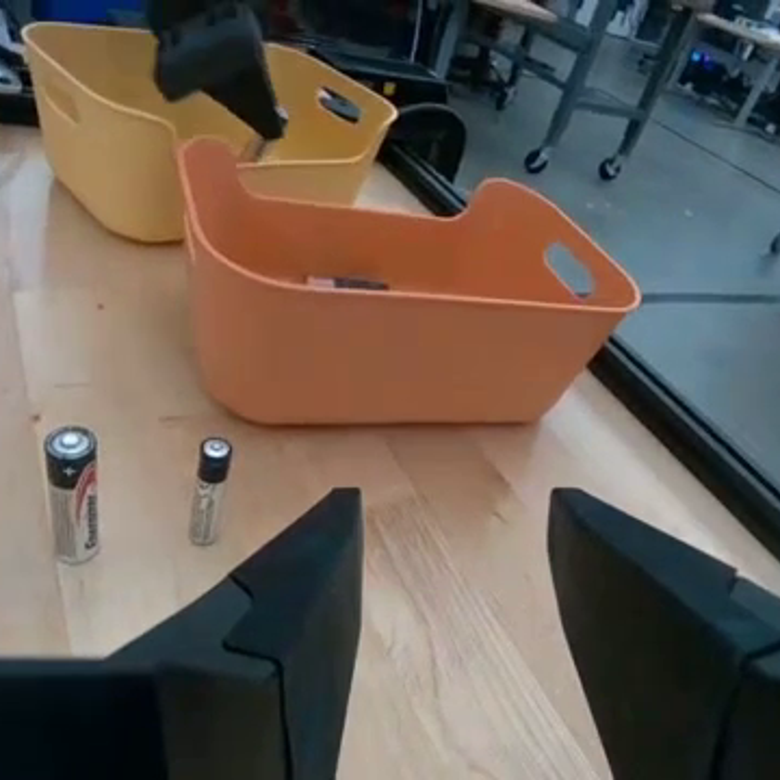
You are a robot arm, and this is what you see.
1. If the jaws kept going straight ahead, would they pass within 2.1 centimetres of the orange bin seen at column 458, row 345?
no
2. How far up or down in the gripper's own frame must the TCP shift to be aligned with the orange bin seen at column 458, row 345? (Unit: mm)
Go 28 millimetres down.
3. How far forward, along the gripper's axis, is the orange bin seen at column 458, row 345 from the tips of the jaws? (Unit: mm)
Roughly 183 millimetres.
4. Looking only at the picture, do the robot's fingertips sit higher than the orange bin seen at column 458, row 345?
No.
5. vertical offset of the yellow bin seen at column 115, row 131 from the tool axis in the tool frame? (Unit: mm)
Shift 56 millimetres up.
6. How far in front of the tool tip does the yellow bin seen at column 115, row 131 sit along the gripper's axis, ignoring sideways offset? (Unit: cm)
About 27.3 centimetres along the axis.
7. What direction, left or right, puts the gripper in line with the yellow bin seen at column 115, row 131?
Left, as far as I can tell.
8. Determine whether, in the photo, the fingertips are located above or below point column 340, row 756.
In the photo, the fingertips are above point column 340, row 756.
